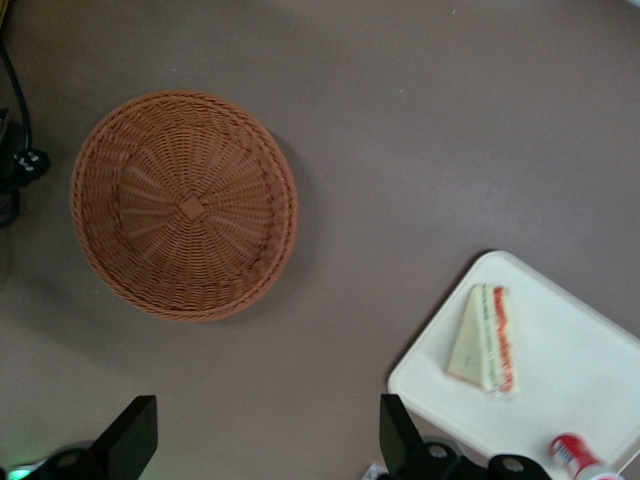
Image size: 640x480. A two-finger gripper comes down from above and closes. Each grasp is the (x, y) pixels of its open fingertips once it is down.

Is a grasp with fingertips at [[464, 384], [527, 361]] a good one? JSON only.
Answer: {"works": true}

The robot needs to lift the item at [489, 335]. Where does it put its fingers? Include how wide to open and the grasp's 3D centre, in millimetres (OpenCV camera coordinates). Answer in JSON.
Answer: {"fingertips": [[462, 358], [526, 382]], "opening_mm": 87, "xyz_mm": [216, 157, 485]}

